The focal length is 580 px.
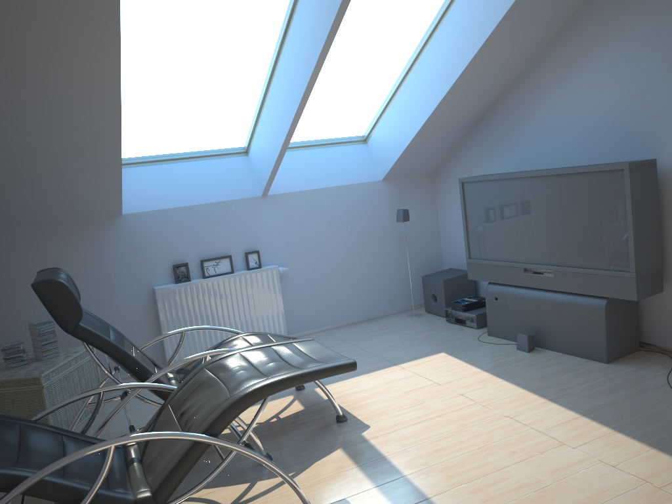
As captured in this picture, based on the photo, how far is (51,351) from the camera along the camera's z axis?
442 cm

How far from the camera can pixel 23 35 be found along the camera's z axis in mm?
3147

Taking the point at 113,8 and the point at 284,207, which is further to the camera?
the point at 284,207

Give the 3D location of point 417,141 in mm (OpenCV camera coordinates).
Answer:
(812, -1099, 5786)

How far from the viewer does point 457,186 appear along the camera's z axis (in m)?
6.31

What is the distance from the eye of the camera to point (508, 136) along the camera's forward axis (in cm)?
547

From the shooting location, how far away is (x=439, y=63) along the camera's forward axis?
5.12m

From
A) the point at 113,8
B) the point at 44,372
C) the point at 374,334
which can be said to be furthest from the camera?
the point at 374,334

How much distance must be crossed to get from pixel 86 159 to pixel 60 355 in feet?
4.97

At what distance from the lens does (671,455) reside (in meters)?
2.93

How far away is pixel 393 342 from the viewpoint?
5474mm

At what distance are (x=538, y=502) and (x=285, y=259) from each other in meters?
3.75

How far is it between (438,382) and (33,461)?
8.99 feet

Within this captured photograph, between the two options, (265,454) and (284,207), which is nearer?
(265,454)

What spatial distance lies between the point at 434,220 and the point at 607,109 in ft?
8.35

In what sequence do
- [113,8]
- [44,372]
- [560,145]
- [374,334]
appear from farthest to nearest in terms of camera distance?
1. [374,334]
2. [560,145]
3. [44,372]
4. [113,8]

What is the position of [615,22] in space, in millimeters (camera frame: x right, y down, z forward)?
(2047, -1682, 4267)

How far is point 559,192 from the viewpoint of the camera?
4436 millimetres

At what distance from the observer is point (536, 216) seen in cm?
466

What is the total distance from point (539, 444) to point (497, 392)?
799 mm

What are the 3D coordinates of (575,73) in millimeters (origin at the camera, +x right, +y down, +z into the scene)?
(1917, -1428, 4665)

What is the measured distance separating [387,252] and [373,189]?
724 mm

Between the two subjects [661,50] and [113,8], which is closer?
[113,8]
